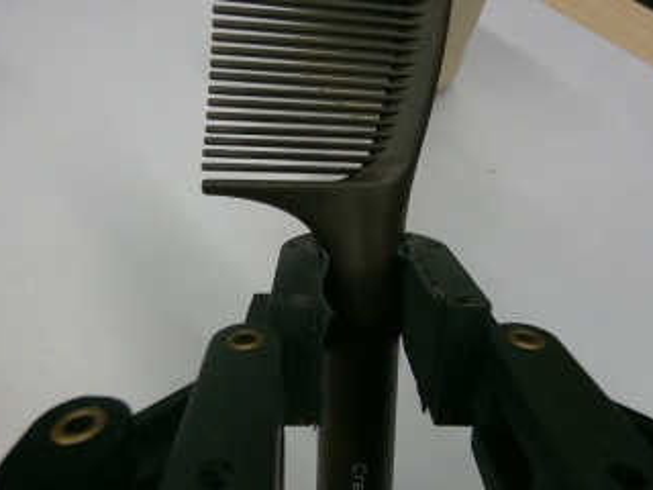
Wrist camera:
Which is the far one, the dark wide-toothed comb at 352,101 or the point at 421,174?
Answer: the point at 421,174
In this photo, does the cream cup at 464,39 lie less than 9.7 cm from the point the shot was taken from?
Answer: no
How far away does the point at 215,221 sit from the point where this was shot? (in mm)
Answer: 229 mm
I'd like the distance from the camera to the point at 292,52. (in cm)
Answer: 9.3 cm
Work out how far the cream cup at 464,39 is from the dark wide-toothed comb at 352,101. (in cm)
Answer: 17.7 cm
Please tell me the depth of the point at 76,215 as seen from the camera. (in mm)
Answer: 228 mm
